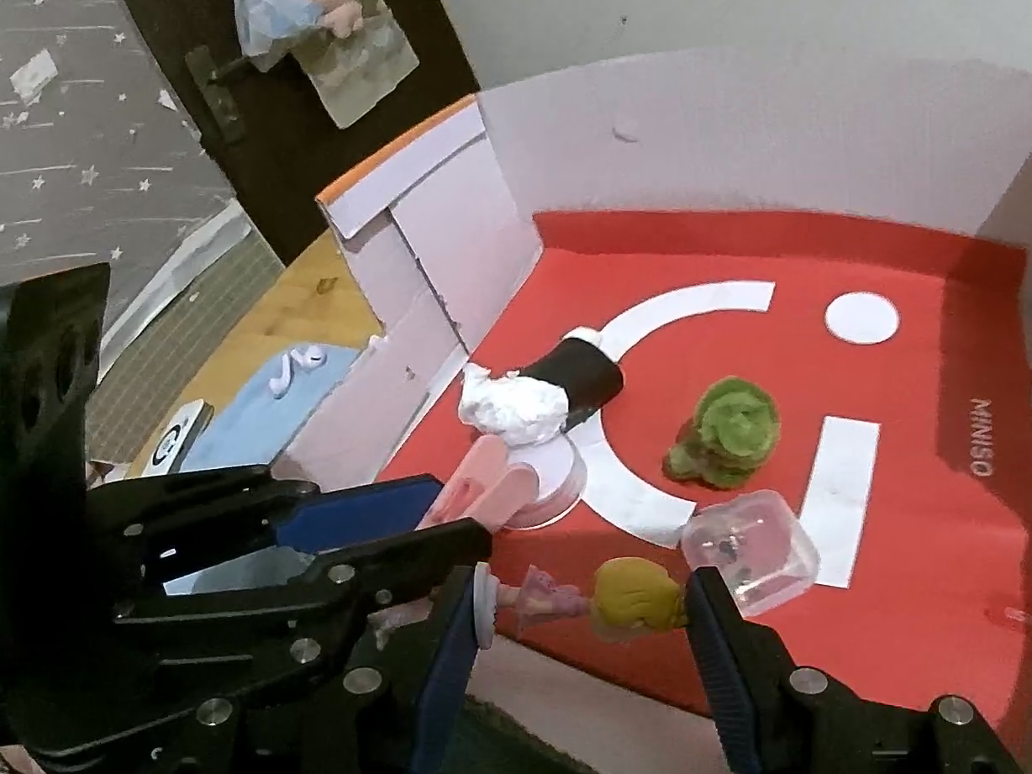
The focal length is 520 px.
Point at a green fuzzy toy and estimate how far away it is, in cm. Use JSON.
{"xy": [732, 433], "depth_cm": 14.8}
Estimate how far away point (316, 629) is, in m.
0.103
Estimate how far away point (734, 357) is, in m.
0.204
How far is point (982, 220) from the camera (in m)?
0.153
